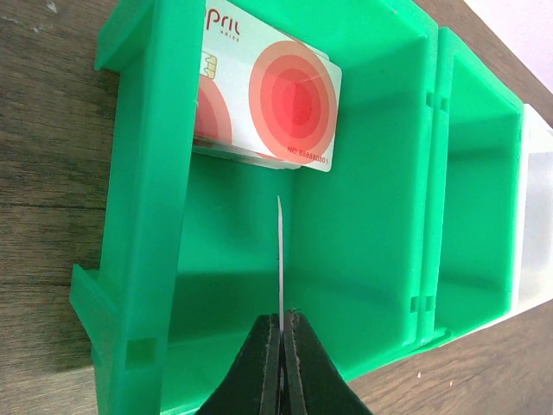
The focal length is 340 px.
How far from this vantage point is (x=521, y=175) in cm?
22.3

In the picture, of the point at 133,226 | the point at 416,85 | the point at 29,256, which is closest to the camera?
the point at 133,226

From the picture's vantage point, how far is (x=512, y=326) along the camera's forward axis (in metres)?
0.476

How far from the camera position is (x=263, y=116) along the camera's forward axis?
142mm

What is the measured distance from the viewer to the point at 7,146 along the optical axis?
0.387 feet

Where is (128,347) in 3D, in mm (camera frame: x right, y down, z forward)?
(-32, 29, 72)

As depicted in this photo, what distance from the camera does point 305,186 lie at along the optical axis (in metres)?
0.191

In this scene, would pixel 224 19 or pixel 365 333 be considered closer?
pixel 224 19

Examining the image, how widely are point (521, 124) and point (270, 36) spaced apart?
184 millimetres

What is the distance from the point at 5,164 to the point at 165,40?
0.087 m

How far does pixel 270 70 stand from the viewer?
0.470 ft

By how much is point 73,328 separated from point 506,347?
1.751 feet

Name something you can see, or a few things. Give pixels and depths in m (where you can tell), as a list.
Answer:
- credit card [280,259]
- green bin [138,216]: 0.072 m

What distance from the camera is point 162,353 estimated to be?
3.00 inches

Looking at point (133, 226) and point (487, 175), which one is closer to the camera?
point (133, 226)

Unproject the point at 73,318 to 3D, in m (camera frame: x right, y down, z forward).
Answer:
(-0.082, 0.043, 0.133)

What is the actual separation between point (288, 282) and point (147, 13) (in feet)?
0.488

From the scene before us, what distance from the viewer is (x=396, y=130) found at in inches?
5.95
